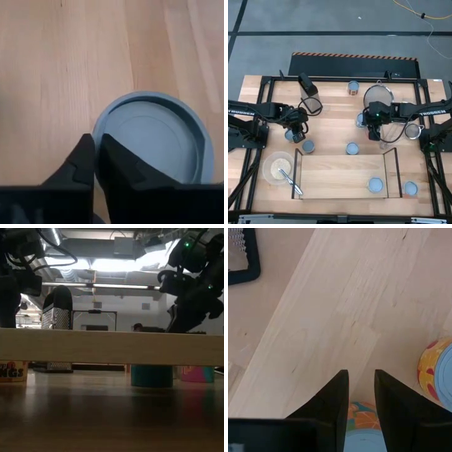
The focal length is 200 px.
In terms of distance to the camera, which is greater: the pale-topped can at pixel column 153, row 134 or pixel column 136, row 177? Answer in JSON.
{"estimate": "pale-topped can at pixel column 153, row 134"}
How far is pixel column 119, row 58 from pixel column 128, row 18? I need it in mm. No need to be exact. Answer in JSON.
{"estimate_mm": 55}
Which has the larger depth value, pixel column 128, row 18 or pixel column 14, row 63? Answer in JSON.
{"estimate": "pixel column 128, row 18"}
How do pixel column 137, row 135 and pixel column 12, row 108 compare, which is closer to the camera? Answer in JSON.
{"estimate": "pixel column 137, row 135"}
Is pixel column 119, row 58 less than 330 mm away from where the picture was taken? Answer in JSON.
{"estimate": true}
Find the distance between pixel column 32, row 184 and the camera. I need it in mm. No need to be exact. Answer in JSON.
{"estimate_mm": 163}
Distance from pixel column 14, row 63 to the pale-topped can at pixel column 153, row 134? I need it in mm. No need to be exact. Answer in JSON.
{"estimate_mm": 151}
